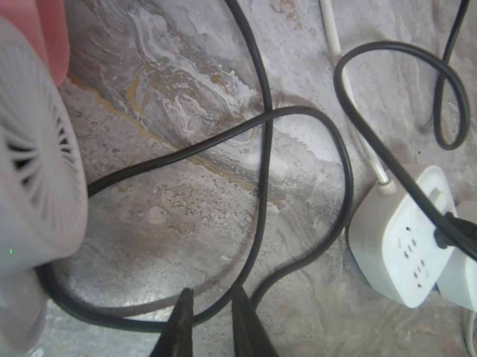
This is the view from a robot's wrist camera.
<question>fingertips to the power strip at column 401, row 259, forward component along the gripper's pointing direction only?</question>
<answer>About 5.0 centimeters</answer>
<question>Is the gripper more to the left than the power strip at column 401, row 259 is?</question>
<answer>Yes</answer>
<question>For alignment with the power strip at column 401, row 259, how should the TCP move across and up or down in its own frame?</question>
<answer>Right by 14.5 centimeters; down by 3.1 centimeters</answer>
